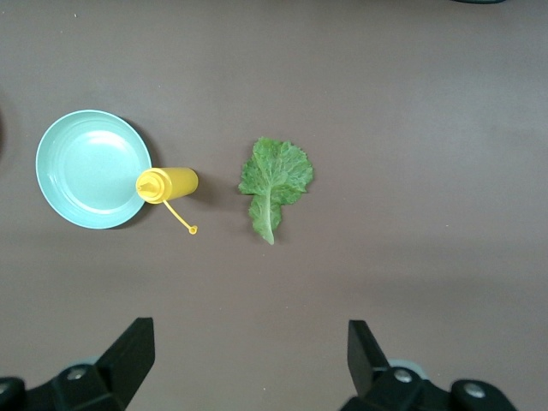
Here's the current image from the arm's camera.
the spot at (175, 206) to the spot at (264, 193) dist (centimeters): 16.2
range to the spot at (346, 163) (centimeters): 56.2
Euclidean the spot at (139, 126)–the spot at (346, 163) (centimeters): 35.8
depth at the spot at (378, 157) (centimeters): 55.8
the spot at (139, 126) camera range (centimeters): 56.3
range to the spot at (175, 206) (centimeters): 58.1
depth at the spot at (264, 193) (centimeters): 54.9
